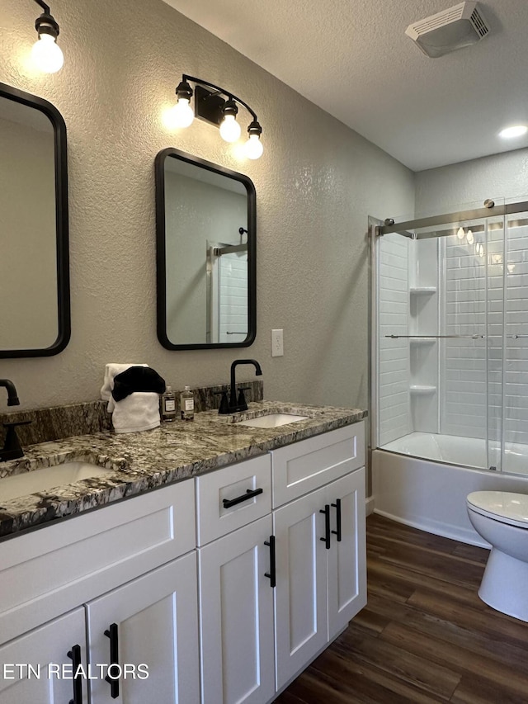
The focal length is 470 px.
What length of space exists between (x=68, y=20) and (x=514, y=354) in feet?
8.44

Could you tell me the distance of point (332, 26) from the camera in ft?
6.00

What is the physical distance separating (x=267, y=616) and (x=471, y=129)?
2825mm

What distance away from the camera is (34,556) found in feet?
2.70

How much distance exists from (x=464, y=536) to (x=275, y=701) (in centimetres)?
159

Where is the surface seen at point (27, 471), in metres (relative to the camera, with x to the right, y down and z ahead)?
(-0.57, 0.29, 1.13)

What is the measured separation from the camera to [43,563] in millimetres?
838

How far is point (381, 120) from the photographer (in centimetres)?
268

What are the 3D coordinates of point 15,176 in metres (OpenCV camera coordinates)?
(-0.69, -0.48, 1.29)

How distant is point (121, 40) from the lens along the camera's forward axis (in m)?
1.54

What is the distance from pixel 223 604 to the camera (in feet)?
3.97

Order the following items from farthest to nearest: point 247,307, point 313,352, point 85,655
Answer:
point 313,352 > point 247,307 > point 85,655

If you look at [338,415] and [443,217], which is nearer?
[338,415]

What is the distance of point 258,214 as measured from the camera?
2107mm

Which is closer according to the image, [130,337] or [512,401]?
[130,337]

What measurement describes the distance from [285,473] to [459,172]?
2.90 m

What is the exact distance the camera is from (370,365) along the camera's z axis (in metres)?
3.03

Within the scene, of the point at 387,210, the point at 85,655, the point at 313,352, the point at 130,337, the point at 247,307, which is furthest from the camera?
the point at 387,210

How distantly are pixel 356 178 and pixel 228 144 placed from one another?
1157 millimetres

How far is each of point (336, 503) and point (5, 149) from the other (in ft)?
4.93

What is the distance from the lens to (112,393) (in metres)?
1.42

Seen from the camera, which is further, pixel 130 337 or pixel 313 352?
pixel 313 352

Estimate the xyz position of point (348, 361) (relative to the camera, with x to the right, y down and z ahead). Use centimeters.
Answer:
(50, 5, 279)
